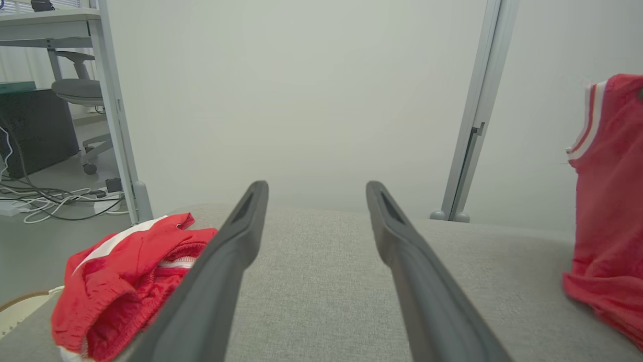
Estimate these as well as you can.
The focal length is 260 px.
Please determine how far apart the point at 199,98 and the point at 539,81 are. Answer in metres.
About 0.877 m
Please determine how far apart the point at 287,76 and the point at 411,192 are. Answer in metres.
About 0.467 m
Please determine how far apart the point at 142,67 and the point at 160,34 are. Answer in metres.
About 0.111 m
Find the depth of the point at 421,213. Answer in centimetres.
About 75.0 cm
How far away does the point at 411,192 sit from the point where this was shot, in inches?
About 29.0 in
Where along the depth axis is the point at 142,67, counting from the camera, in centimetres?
About 70.2 cm
